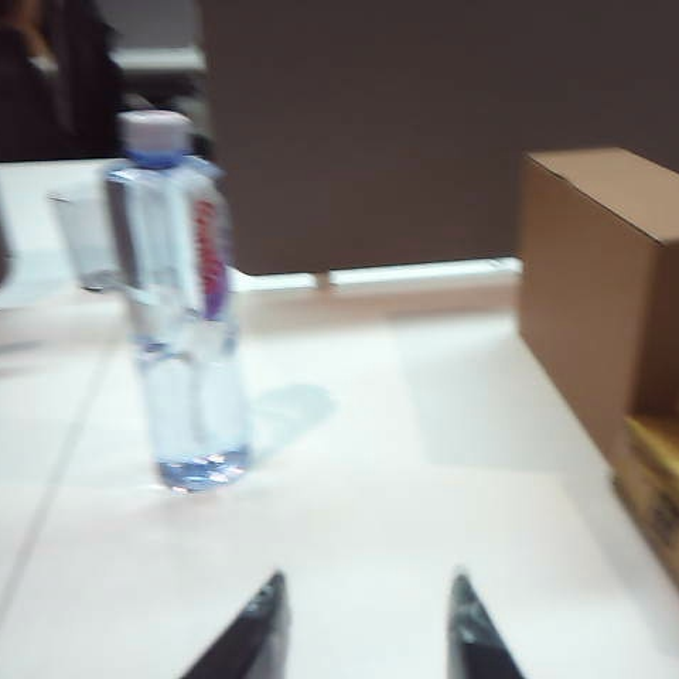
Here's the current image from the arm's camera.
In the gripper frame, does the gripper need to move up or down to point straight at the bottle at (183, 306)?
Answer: Down.
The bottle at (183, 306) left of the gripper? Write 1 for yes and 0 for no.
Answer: 1
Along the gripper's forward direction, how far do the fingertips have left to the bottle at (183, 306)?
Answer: 26.5 centimetres.
